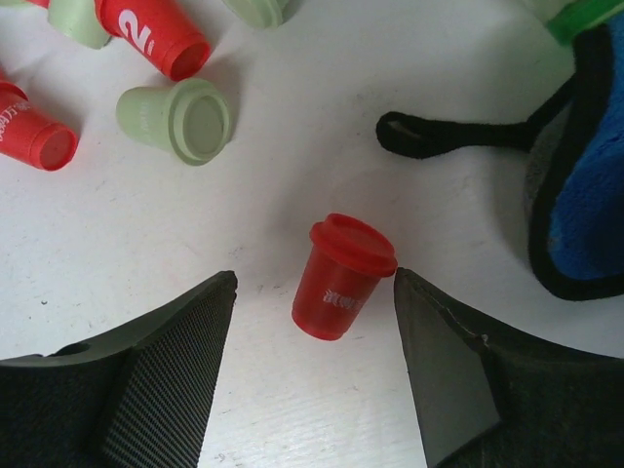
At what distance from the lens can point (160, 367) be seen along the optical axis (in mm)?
83

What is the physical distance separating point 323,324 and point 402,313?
0.098ft

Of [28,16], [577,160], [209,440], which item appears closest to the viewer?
[577,160]

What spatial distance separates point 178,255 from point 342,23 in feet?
0.437

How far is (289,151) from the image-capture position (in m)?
0.176

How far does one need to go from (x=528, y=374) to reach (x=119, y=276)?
195 millimetres

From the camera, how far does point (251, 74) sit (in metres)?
0.180

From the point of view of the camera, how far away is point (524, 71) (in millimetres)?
154

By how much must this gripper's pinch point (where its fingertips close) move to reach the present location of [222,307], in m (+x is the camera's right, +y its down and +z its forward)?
(-0.027, 0.007, -0.015)

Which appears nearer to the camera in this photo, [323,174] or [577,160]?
[577,160]

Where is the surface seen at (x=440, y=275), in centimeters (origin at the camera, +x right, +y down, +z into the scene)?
(5.3, 1.7, 16.2)

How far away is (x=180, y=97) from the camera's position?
0.154 meters

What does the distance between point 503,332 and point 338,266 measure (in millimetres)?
62

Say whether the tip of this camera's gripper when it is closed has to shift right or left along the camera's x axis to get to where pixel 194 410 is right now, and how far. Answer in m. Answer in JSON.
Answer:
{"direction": "left", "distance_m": 0.027}

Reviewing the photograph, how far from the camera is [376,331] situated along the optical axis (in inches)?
6.64

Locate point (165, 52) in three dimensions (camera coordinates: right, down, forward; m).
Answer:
(-0.065, -0.080, 0.164)

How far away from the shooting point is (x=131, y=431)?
70mm

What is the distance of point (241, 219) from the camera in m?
0.182

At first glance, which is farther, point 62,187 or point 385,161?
point 62,187

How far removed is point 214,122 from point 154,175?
1.89 inches

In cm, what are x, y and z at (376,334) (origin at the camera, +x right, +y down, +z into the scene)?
(2.7, 4.3, 16.9)

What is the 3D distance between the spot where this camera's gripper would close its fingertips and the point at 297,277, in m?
0.028

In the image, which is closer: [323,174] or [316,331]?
[316,331]

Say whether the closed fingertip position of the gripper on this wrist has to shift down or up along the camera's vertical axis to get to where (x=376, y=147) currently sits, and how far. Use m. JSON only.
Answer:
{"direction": "up", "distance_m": 0.057}

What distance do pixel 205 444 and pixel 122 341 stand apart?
0.435 ft

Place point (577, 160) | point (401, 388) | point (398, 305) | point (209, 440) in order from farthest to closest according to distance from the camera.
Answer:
point (209, 440) > point (401, 388) > point (398, 305) > point (577, 160)

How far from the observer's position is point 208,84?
16.2 cm
